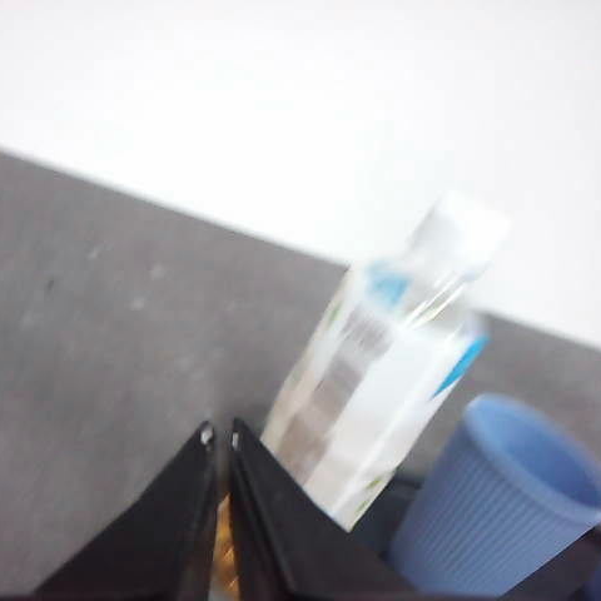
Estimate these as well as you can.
- the cap offset left or right of the jaws: Right: 91 mm.
- finger-to-blue cup located at (512, 491) gap: 221 mm.
- forward reach from the gripper tips to the bottle located at (398, 334): 99 mm.
- sideways alignment to the bottle located at (398, 334): Right: 67 mm.
- the cap depth along approach from fingertips: 111 mm.
- Wrist image vertical direction from the gripper's centerline for the cap: Up.
